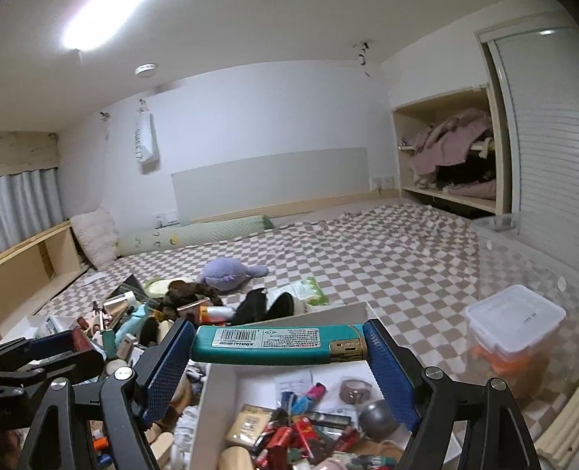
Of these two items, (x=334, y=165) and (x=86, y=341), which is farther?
(x=334, y=165)

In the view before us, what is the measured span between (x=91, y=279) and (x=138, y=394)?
1.277 m

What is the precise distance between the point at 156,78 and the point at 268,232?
3.575 ft

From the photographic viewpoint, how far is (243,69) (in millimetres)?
1214

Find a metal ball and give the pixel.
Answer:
[379,422]

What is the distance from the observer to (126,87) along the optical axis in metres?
1.006

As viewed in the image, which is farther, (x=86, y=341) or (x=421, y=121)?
(x=421, y=121)

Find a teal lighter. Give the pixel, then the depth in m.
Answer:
[276, 344], 0.103 m

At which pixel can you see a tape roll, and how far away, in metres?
[353,389], 0.313 metres

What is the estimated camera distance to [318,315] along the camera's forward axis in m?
0.404

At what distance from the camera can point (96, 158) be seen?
119.0 centimetres

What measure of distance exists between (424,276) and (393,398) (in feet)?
2.297

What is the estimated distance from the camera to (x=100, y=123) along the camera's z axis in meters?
1.134

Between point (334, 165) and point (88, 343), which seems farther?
point (334, 165)

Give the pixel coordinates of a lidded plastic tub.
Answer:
[514,333]

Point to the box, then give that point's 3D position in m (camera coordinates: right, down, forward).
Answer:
(211, 386), at (-0.105, 0.205, 0.285)

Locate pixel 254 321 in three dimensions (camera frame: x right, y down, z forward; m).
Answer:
(-0.076, 0.188, 0.525)

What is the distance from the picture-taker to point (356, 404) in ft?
0.983

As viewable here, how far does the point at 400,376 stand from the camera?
68 millimetres

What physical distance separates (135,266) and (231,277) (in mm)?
684

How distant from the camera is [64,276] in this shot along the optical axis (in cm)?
95.9

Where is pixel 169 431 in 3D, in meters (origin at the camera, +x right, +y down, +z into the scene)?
(-0.197, 0.322, 0.287)
